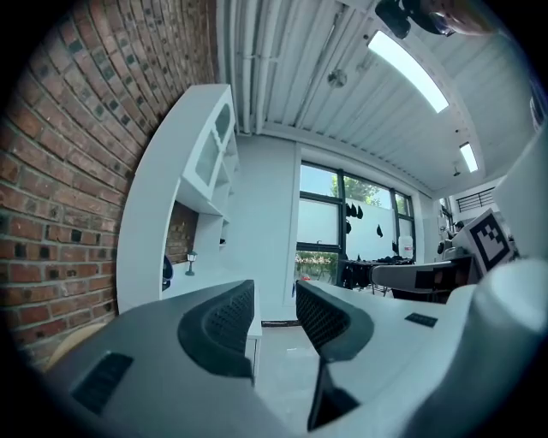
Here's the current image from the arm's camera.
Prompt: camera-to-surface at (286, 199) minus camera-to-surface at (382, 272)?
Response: 5.2 feet

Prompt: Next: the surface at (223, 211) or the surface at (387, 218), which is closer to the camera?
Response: the surface at (223, 211)

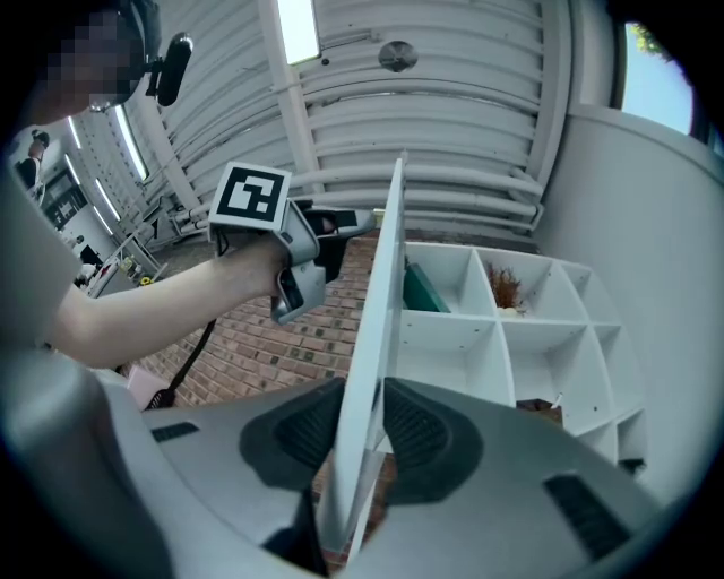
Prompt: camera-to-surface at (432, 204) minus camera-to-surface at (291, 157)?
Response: -0.7 feet

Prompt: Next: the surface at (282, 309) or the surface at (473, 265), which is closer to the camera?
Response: the surface at (282, 309)

